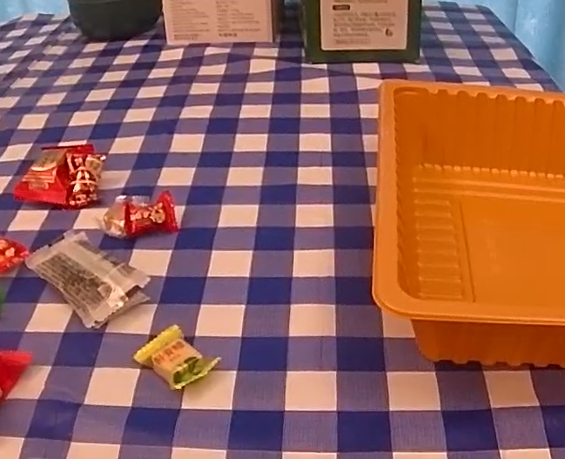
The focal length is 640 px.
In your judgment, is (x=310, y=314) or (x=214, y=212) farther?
(x=214, y=212)

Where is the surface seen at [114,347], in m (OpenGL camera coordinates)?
(-0.099, -0.069, -0.373)

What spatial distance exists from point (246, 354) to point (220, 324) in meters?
0.030

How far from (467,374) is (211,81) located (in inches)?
17.11

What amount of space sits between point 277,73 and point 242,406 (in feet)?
1.407

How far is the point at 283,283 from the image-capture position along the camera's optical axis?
41.7cm

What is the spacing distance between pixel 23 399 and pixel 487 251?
313mm

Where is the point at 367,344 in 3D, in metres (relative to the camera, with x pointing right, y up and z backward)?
(0.049, -0.066, -0.370)

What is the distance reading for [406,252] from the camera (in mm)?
383

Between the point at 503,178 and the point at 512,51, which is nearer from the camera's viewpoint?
the point at 503,178

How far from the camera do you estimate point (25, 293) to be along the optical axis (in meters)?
0.418

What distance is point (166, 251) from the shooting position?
446mm

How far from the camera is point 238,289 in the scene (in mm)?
414

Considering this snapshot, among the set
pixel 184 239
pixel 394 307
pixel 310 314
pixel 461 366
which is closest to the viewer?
pixel 394 307

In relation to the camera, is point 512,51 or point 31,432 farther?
point 512,51

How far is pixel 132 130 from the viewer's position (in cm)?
59.3

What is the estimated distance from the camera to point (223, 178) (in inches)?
20.45

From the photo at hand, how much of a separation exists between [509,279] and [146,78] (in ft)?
1.473

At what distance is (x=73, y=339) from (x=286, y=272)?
0.469ft

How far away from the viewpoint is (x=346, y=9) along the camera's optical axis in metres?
0.663

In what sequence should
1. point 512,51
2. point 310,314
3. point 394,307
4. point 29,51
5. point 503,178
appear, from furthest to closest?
1. point 29,51
2. point 512,51
3. point 503,178
4. point 310,314
5. point 394,307

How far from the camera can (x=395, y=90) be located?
19.63 inches

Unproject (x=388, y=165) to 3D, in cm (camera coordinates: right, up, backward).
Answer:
(6.7, 4.1, -40.8)
